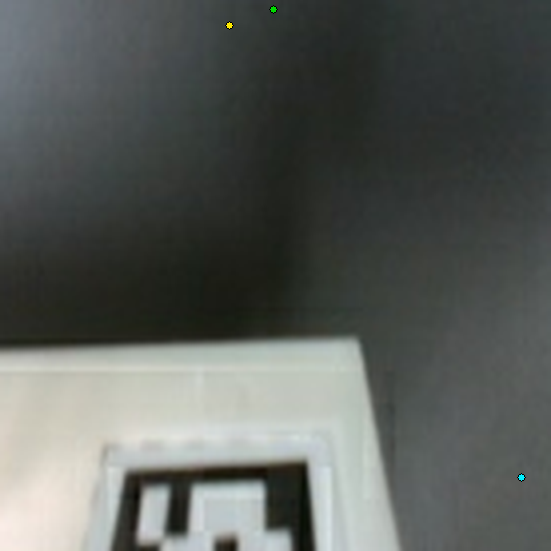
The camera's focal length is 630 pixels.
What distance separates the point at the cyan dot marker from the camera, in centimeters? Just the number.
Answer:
12.0
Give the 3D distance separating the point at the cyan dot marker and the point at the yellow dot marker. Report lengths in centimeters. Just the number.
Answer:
7.2
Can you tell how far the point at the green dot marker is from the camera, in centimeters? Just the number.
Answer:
10.6
